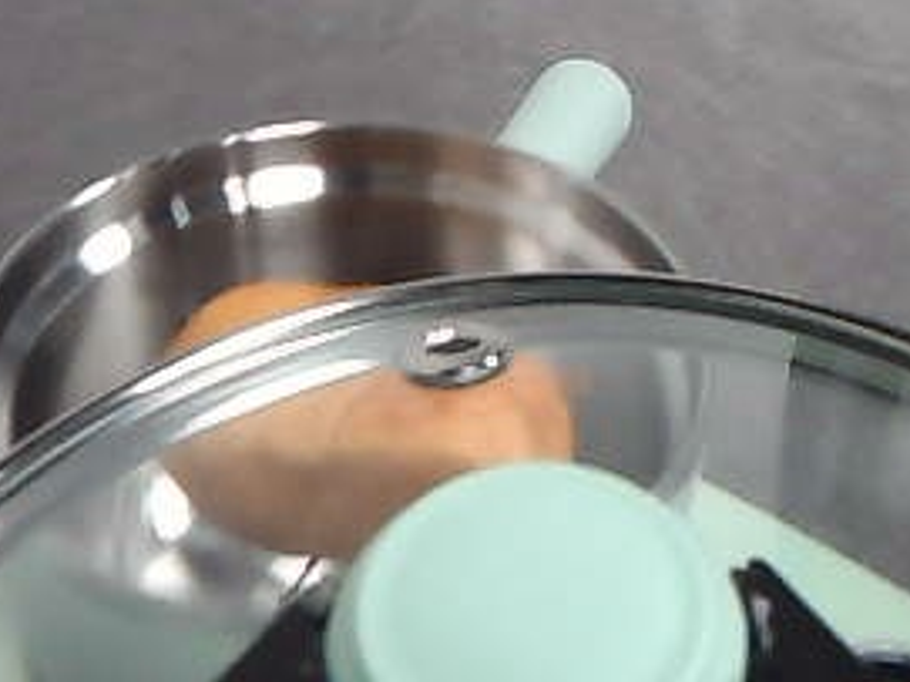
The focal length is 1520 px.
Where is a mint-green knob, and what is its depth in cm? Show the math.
Position in the image: (538, 633)
Endpoints: (330, 676), (743, 676)
Apparent size = 743 − 330 = 413 px
True size ≈ 2.7 cm
Distance from the camera = focal length × true size / apparent size = 1520 × 2.7 / 413 = 9.9 cm
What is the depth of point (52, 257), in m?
0.342
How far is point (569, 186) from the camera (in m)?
0.376
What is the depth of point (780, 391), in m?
0.187
